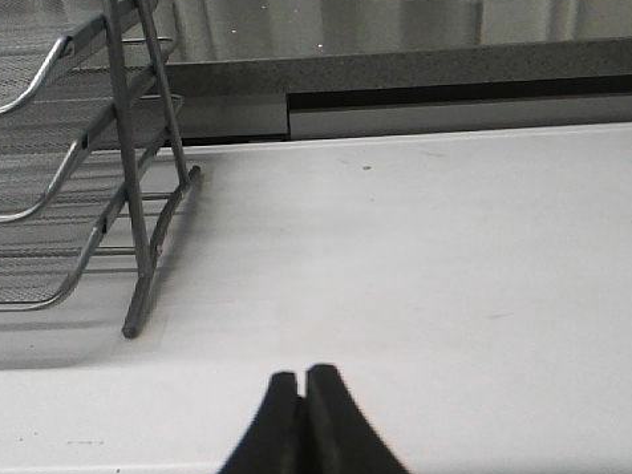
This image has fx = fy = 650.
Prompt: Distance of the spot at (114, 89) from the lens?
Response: I'd estimate 17.3 in.

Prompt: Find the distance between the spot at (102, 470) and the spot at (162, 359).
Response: Looks like 3.4 in.

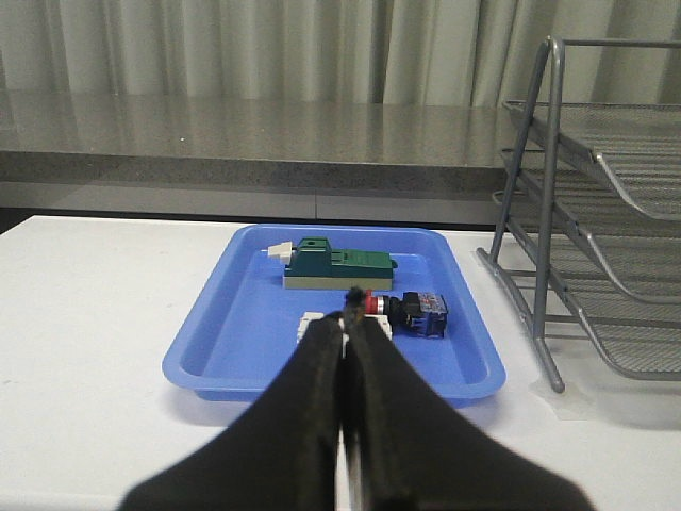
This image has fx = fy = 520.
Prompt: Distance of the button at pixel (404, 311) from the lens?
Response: I'd estimate 18.8 in.

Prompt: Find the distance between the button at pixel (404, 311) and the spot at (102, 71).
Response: Looks like 40.7 in.

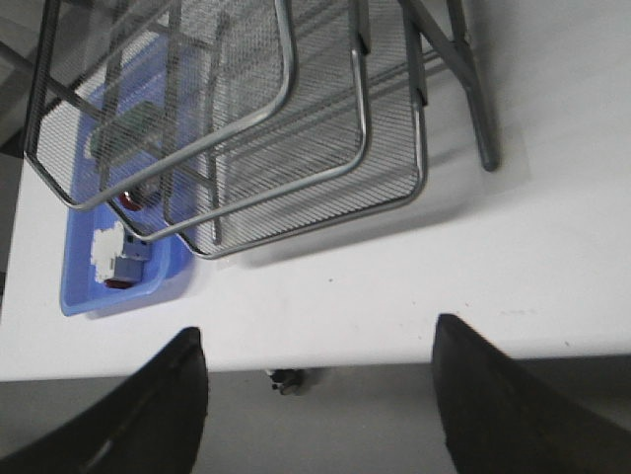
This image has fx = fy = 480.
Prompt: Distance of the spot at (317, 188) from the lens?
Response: I'd estimate 14.6 in.

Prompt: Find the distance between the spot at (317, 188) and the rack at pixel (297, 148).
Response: Looks like 1.8 in.

